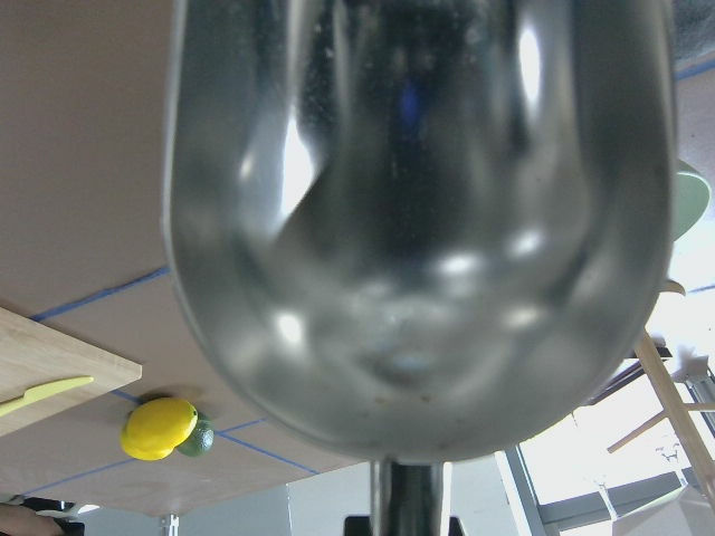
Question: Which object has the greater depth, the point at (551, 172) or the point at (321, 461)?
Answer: The point at (321, 461)

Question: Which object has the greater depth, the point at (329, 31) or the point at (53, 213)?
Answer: The point at (53, 213)

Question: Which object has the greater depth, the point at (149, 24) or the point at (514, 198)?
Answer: The point at (149, 24)

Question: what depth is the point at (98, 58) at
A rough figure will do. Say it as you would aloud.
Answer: Eleven inches

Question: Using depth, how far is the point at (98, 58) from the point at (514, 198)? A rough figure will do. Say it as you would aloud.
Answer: Eleven inches

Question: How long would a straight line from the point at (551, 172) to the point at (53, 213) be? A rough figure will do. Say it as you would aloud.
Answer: Fifteen inches

